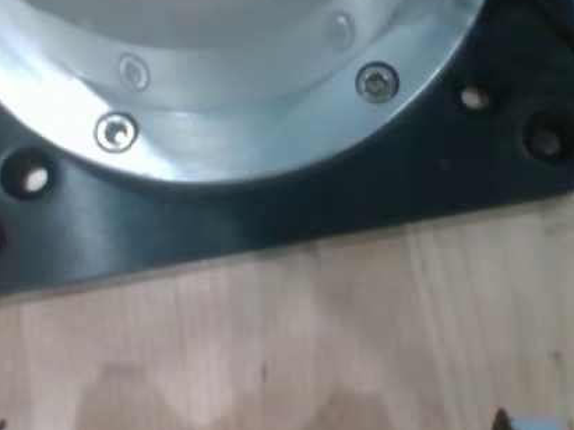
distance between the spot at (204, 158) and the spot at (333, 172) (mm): 28
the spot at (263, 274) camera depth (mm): 181
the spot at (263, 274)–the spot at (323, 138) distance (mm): 32
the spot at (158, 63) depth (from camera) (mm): 161
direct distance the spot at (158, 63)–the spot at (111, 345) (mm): 61
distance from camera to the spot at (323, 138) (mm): 169
